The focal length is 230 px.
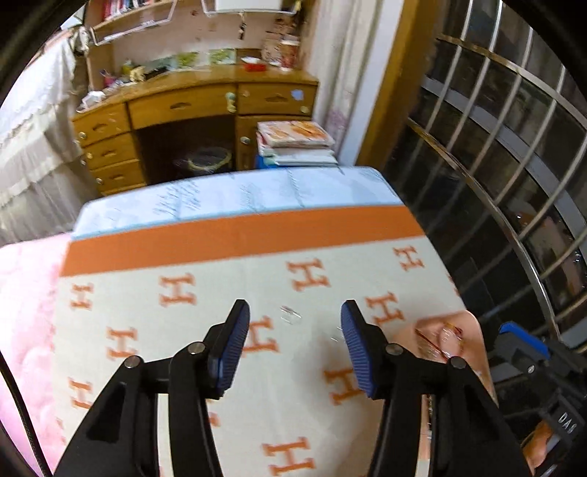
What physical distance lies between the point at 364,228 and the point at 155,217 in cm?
35.4

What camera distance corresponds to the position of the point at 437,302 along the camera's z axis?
29.4 centimetres

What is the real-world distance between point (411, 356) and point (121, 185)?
1.34m

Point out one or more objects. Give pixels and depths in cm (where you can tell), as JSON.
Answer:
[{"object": "pink quilt", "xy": [26, 312]}, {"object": "H-patterned blanket", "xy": [176, 323], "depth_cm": 23.8}, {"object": "small clear ring", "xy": [290, 315]}, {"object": "barred window", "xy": [495, 154]}, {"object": "wooden desk", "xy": [198, 106], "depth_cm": 75.6}]

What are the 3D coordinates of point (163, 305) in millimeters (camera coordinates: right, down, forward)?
(-164, 72, 247)

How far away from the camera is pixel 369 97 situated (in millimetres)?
731

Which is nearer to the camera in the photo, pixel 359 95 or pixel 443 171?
pixel 443 171

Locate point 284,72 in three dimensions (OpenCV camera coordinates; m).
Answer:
(-0.034, -0.817, 0.814)

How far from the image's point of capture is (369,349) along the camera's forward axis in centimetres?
8.0

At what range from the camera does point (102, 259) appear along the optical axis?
26.6 cm

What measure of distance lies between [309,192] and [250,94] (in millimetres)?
690

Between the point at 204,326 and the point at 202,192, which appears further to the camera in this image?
the point at 202,192

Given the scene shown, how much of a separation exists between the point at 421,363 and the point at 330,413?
0.613ft

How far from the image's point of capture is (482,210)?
451mm

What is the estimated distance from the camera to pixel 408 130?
68.4cm

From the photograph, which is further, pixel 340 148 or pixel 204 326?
pixel 340 148

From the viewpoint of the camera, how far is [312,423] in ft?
0.62

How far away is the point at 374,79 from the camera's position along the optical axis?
26.35 inches
